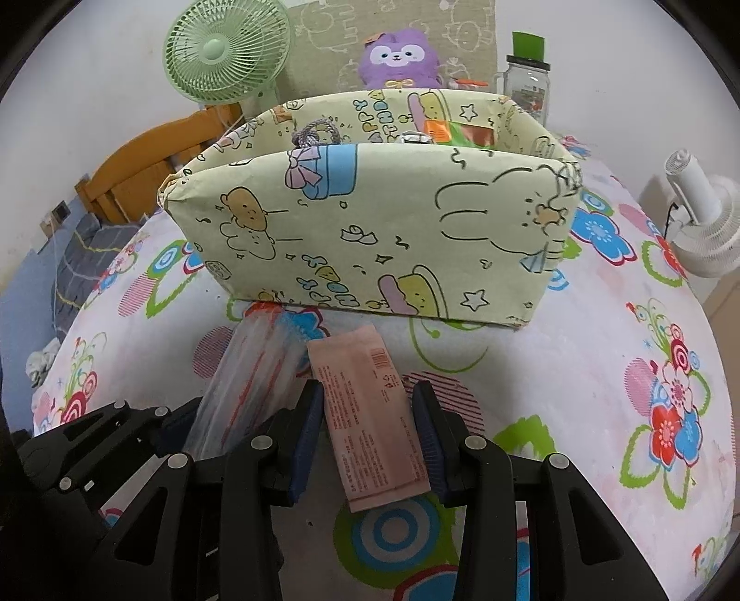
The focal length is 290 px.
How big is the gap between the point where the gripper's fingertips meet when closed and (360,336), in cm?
3.1

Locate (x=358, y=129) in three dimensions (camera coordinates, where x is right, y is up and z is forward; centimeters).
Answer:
(-0.7, 15.2, 19.5)

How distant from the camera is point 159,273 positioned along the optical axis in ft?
0.763

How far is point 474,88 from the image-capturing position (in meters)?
0.324

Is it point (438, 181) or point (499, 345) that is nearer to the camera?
point (438, 181)

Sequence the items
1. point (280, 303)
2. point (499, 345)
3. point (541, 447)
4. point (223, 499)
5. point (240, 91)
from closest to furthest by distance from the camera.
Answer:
point (223, 499), point (541, 447), point (499, 345), point (280, 303), point (240, 91)

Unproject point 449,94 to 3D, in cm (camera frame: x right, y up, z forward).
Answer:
(6.1, 16.6, 15.9)

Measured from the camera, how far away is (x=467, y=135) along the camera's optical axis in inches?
6.30

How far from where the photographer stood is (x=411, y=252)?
115 mm

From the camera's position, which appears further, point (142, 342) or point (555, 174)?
point (142, 342)

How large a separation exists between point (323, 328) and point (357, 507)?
10.0 cm

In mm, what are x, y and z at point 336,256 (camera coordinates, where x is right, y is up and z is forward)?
(-14, 27, 126)

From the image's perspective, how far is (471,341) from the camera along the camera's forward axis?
5.74 inches

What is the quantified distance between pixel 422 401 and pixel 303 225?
0.085 meters

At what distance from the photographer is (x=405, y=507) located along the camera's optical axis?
10.2 centimetres

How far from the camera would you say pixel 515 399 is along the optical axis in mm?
123

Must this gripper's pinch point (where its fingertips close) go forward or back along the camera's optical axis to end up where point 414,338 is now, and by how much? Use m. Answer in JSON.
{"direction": "forward", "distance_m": 0.023}

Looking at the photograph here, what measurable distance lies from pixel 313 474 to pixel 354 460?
0.027 meters

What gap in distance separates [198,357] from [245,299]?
0.173 feet

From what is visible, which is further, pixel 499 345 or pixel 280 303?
pixel 280 303

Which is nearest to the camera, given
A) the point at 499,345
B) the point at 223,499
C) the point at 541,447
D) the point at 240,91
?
the point at 223,499

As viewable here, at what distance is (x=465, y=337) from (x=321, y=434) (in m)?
0.090

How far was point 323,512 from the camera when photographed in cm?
10.4

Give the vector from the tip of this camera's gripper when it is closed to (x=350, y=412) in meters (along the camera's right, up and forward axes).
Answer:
(-0.009, -0.005, -0.011)

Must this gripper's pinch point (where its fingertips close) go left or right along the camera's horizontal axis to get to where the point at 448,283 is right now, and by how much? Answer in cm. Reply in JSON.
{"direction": "right", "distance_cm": 3.6}

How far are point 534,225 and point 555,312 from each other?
86 mm

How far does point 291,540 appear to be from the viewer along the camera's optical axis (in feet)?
0.315
